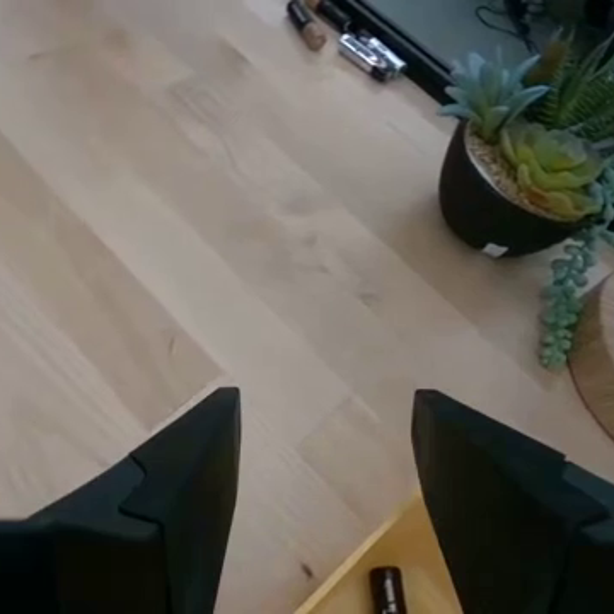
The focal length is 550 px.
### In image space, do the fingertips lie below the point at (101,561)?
No.

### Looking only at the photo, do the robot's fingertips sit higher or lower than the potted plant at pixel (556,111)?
In the photo, the robot's fingertips appear lower than the potted plant at pixel (556,111).

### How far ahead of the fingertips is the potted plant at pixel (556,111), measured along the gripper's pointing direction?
248 mm forward.

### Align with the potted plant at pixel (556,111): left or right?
Pretty sure it's right.

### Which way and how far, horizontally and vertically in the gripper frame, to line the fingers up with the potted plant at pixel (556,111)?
Shift 154 mm right and 52 mm up.

